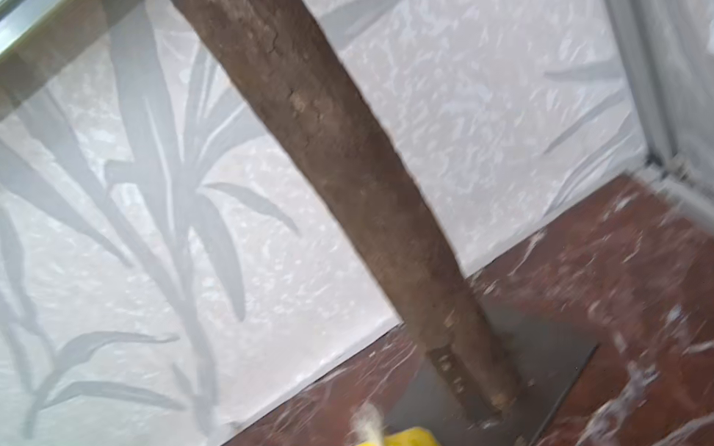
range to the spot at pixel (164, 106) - 19 in
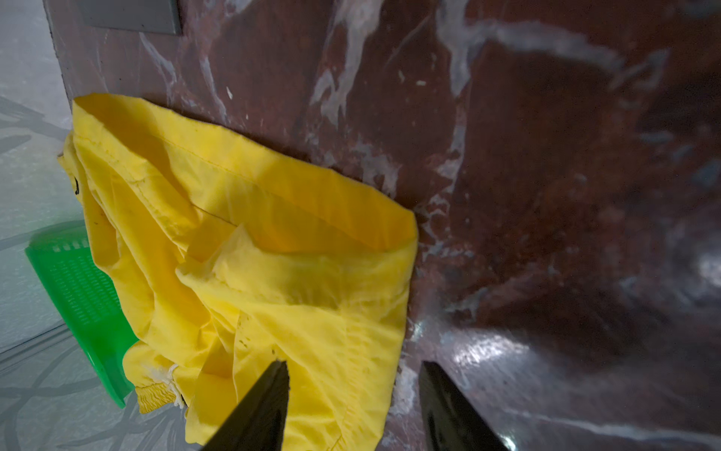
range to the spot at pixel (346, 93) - 4 in
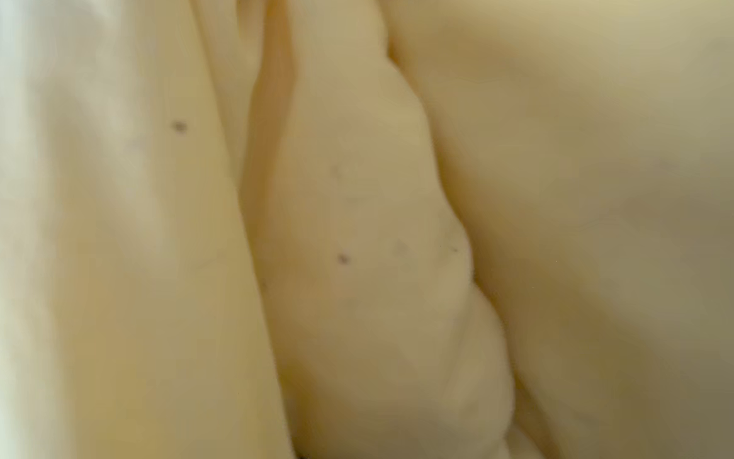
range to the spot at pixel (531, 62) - 3 in
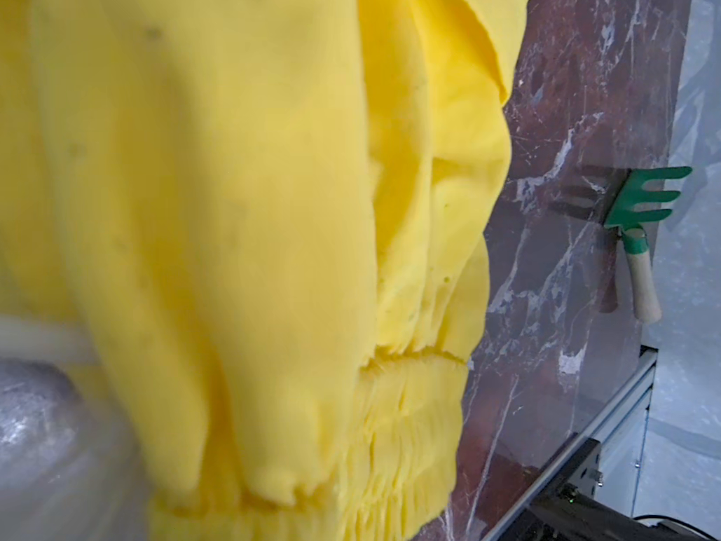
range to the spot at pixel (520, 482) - 17 in
